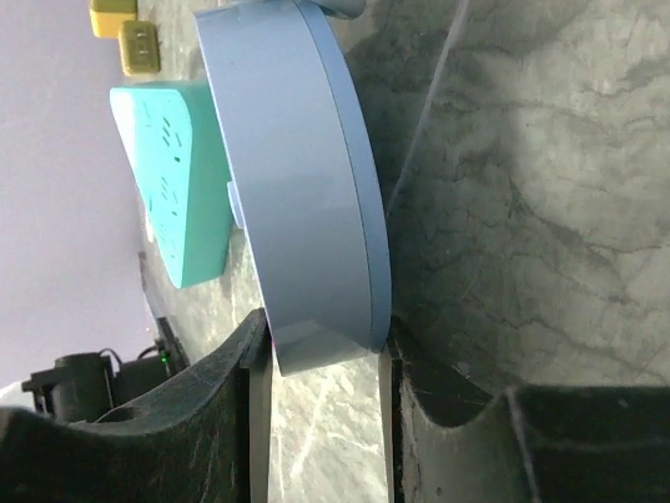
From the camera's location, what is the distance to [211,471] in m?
0.078

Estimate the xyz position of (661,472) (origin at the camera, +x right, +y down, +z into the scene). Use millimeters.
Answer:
(20, 14, 29)

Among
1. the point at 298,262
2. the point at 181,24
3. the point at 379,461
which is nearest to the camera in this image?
the point at 298,262

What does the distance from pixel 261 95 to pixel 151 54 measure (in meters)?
0.385

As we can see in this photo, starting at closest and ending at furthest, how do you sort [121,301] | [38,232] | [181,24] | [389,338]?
[389,338]
[181,24]
[38,232]
[121,301]

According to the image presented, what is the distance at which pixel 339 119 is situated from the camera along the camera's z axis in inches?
3.73

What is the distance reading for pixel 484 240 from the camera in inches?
4.43

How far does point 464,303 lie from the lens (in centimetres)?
12.2

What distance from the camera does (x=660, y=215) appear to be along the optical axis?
0.076 m

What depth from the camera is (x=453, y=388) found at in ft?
0.284

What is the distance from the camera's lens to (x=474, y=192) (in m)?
0.113

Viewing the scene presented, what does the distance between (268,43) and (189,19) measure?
0.848ft

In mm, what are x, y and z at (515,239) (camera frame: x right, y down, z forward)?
(39, -3, 104)

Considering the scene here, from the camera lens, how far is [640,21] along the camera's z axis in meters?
0.075

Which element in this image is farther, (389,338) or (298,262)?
(389,338)

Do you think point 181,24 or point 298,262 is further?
point 181,24

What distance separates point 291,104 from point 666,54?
0.063 m

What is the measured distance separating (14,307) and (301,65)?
32.48 inches

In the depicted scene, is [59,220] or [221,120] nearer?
[221,120]

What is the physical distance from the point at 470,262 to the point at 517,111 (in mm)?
37

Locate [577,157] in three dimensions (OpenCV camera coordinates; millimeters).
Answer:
(44, -17, 88)

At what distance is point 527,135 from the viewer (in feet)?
0.320

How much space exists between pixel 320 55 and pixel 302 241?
1.47 inches
